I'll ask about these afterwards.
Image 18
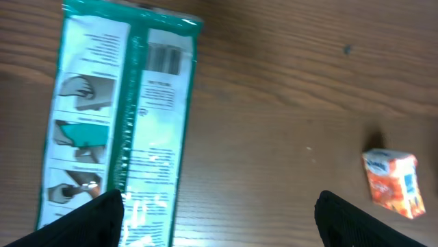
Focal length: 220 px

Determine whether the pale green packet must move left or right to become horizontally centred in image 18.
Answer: right
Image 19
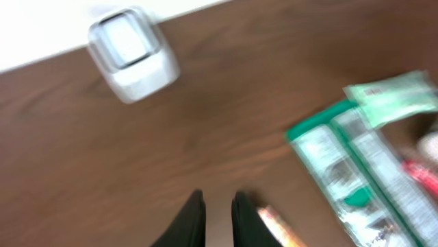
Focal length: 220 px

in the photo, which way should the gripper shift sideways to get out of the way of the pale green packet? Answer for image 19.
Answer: left
